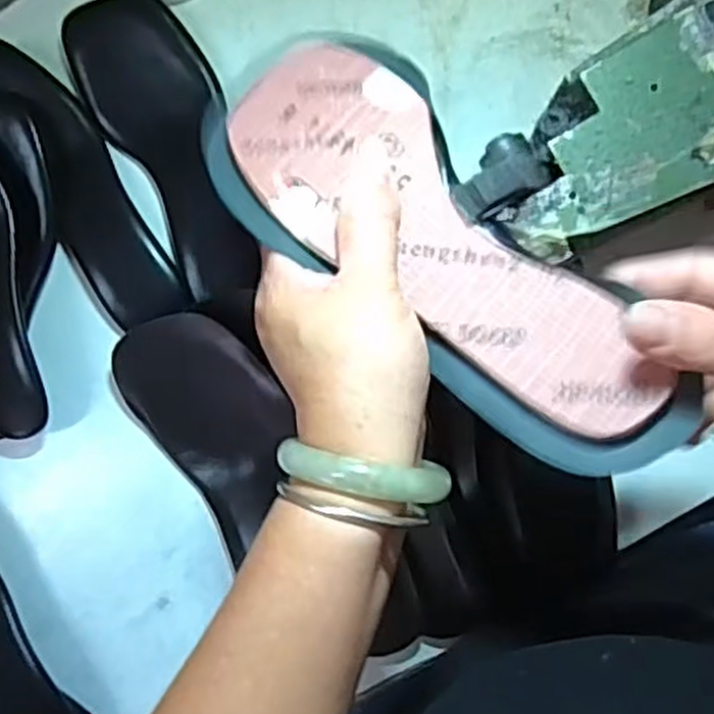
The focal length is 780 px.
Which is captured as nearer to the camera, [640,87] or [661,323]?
[661,323]

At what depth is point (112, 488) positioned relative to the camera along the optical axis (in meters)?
0.515

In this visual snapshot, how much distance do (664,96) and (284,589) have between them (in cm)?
24.7

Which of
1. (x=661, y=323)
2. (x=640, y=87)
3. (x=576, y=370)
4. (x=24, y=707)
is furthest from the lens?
(x=24, y=707)

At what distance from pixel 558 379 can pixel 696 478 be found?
26.2 cm

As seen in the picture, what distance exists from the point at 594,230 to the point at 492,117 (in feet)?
0.714

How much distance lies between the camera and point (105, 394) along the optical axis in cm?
52.2

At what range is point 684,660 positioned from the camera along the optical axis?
1.118 ft

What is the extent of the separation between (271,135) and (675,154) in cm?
16.6

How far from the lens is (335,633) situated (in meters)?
0.284

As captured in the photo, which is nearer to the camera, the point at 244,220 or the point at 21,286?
the point at 244,220

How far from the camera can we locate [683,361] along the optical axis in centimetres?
27.4

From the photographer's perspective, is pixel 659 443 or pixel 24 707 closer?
pixel 659 443

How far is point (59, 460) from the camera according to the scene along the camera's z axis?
51.9cm

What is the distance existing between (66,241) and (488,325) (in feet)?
1.038

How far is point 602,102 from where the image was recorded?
33.2 cm

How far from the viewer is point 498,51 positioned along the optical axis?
0.520m

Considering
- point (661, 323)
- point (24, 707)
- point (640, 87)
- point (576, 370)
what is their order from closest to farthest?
point (661, 323), point (576, 370), point (640, 87), point (24, 707)

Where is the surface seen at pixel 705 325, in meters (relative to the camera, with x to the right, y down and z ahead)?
(0.116, -0.009, 0.270)

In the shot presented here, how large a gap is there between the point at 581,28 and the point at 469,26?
70 millimetres

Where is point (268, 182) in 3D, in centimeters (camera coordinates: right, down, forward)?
(-3.8, -7.3, 33.3)

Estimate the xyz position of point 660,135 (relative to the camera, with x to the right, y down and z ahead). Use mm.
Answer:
(121, -88, 330)

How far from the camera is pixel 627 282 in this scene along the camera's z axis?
1.045 ft
